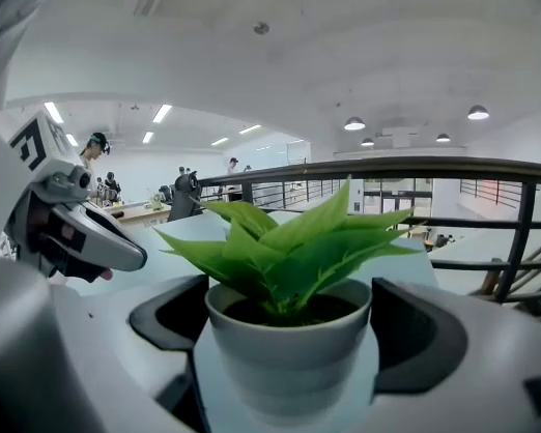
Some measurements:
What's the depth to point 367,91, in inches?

122.5 inches

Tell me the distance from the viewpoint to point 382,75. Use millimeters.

2314 millimeters

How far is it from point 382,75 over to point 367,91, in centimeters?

80.6 centimeters

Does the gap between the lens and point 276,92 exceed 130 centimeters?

yes

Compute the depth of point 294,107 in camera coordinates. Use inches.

142.3 inches

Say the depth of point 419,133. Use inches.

146.6 inches

